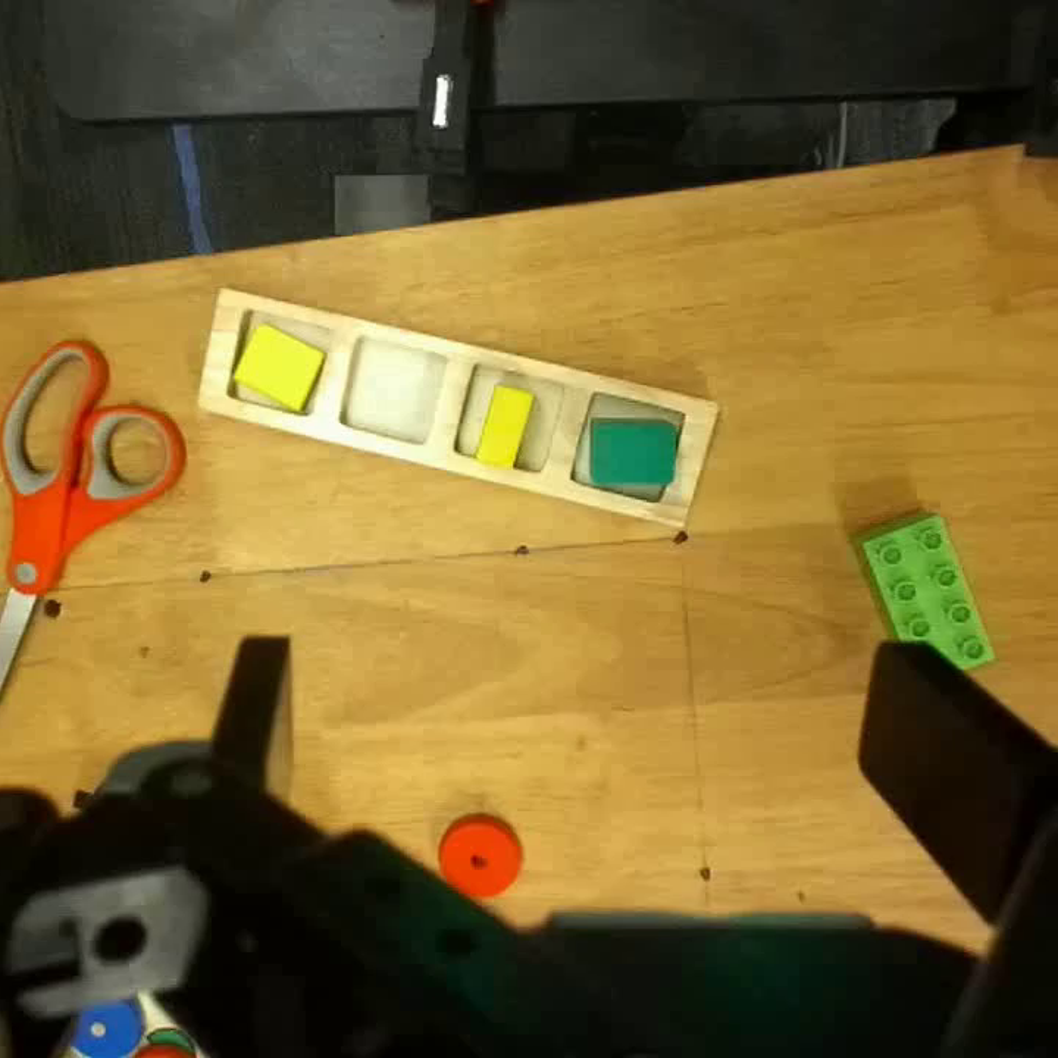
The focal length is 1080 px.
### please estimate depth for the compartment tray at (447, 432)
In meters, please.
0.464 m

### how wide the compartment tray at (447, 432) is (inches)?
2.1 in

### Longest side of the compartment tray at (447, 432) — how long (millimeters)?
219 mm

